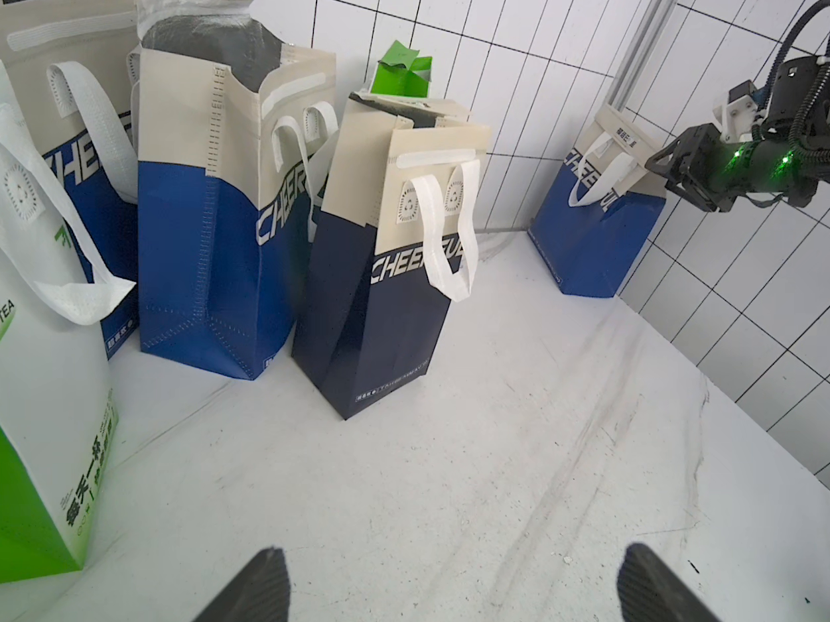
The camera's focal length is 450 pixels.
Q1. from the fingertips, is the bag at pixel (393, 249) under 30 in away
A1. Yes.

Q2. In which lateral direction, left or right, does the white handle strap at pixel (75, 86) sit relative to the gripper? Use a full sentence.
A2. To bring the tool in line with the white handle strap at pixel (75, 86), nudge it left.

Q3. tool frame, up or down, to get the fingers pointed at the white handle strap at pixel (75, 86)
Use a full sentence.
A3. In the gripper's own frame, the vertical direction toward the white handle strap at pixel (75, 86) is up.

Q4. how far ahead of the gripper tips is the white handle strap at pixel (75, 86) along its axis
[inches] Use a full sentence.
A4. In the pointing direction, the distance still to close between the jaws and the white handle strap at pixel (75, 86) is 11 in.

